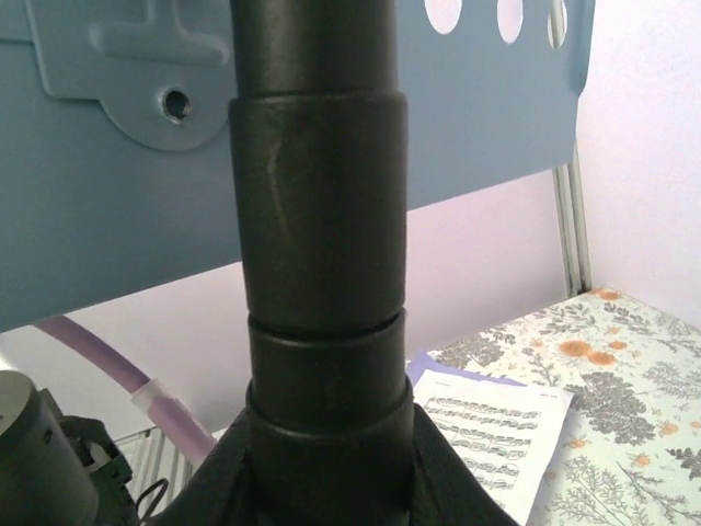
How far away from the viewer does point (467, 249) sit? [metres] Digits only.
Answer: 0.809
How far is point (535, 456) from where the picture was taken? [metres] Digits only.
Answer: 0.538
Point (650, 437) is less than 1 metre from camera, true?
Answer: Yes
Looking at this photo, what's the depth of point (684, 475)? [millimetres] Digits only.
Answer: 477
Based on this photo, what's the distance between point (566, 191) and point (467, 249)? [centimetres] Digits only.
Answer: 19.1
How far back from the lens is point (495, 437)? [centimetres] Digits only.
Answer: 58.0
